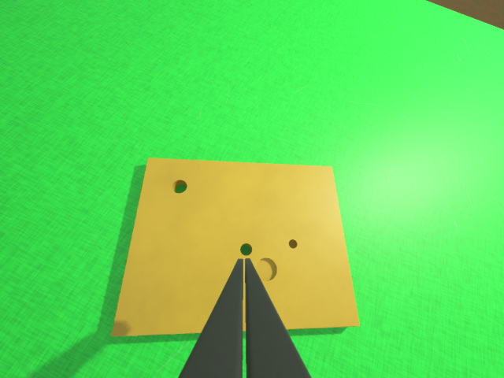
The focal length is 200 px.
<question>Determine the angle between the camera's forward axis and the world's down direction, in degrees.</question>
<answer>23</answer>
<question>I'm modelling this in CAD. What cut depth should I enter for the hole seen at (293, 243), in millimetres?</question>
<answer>7</answer>
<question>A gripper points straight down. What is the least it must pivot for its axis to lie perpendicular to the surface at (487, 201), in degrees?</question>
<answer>0</answer>
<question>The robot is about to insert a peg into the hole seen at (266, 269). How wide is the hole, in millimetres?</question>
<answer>20</answer>
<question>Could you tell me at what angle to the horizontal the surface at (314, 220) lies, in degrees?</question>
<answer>0</answer>
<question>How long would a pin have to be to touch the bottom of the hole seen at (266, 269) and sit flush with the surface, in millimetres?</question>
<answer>3</answer>
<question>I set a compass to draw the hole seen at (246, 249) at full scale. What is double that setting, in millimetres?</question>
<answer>11</answer>
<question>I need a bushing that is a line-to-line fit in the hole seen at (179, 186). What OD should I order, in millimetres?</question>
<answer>14</answer>
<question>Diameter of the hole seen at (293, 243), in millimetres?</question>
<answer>8</answer>
